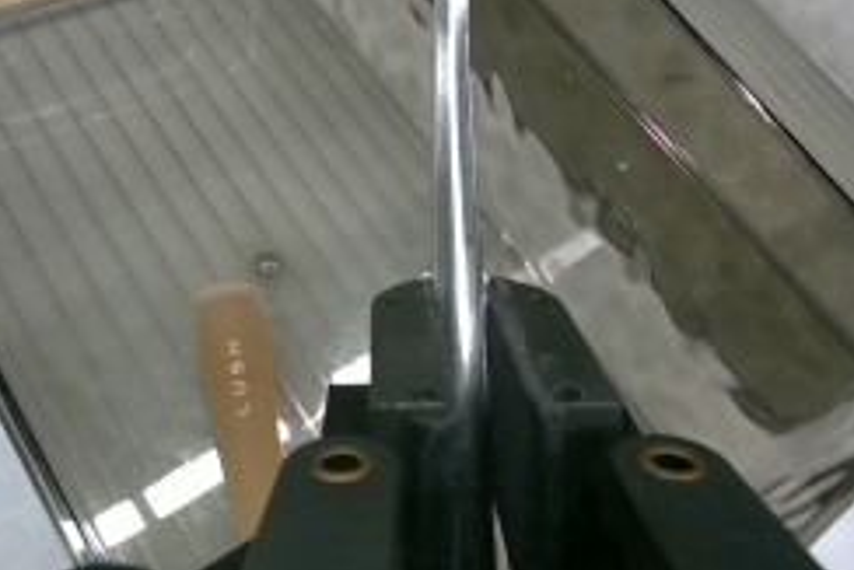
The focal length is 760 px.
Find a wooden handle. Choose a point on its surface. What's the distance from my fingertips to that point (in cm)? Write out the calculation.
Where the fingertips would meet: at (463, 341), depth ≈ 11.4 cm
Wooden handle: at (236, 379), depth ≈ 19.2 cm
Forward = object depth - fingertip depth = 19.2 - 11.4 = 7.8 cm
Right of the fingertips ≈ -5.1 cm
Down from the fingertips ≈ 1.5 cm
Total distance = sqrt(forward^2 + right^2 + down^2) = sqrt(7.8^2 + (-5.1)^2 + 1.5^2) = 9.4 cm
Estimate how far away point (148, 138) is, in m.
0.24
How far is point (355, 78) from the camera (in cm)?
26.8
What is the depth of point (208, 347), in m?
0.20
